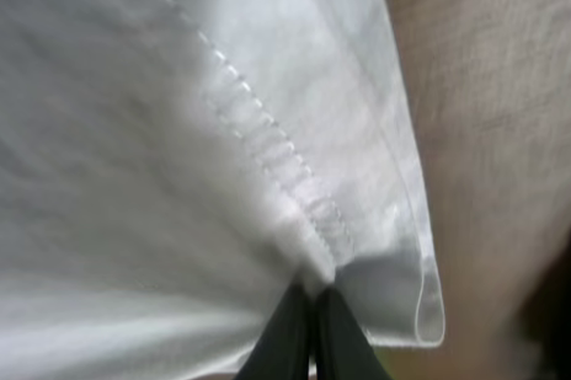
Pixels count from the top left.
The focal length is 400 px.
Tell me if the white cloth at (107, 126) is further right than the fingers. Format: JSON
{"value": false}
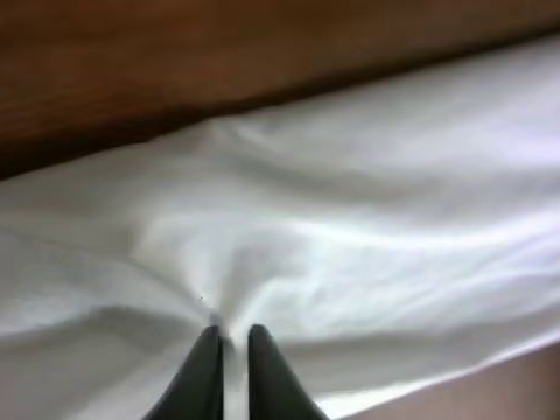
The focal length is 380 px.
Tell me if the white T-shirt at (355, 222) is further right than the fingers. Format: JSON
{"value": true}
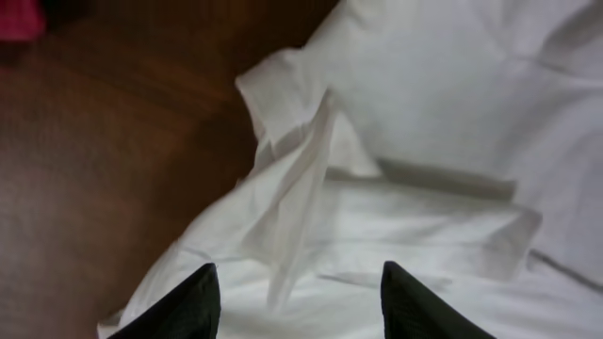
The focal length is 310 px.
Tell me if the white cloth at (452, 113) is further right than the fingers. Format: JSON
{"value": true}
